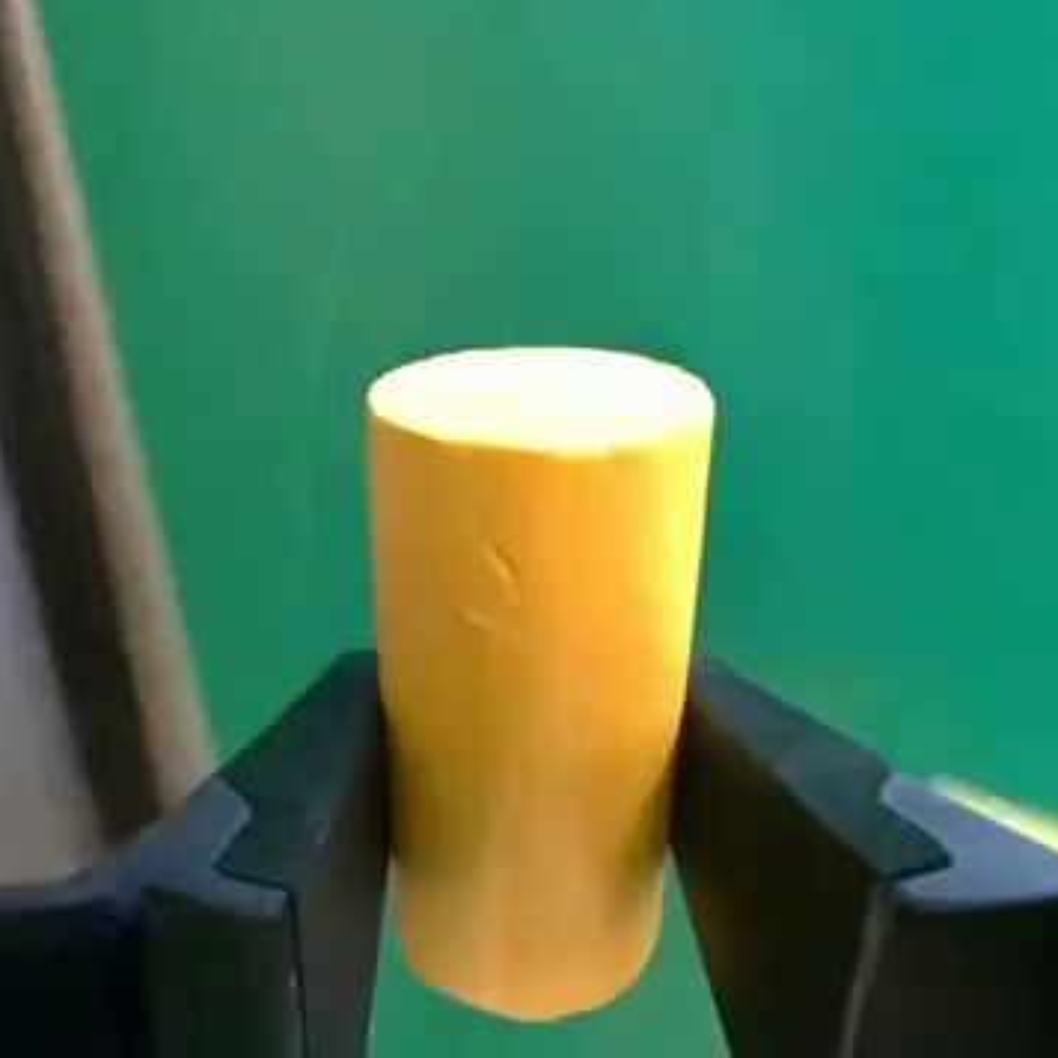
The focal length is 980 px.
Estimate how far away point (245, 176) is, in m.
0.16
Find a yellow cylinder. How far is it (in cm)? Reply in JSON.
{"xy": [533, 444], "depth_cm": 7.5}
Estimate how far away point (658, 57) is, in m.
0.15
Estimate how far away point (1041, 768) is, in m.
0.15
